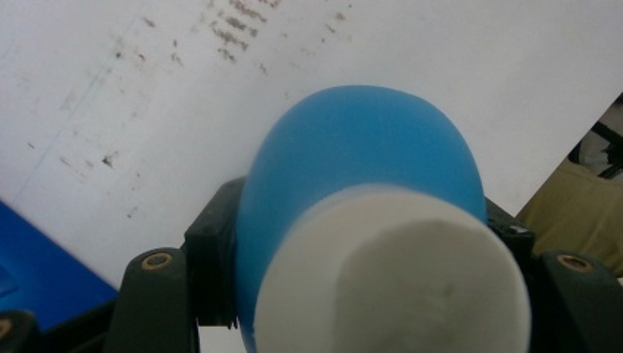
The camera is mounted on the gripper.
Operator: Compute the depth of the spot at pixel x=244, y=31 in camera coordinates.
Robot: about 22.1 cm
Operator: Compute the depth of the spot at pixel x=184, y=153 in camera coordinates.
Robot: about 23.0 cm
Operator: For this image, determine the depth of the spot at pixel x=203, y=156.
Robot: about 23.0 cm
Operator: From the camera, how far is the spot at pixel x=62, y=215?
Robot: about 23.7 cm
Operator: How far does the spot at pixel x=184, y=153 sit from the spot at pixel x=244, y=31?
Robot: about 9.6 cm
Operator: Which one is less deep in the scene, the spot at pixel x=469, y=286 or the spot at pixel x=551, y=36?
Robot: the spot at pixel x=469, y=286
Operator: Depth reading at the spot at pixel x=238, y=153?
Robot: about 22.9 cm
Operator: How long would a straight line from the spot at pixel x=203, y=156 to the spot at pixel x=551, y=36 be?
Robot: about 25.6 cm
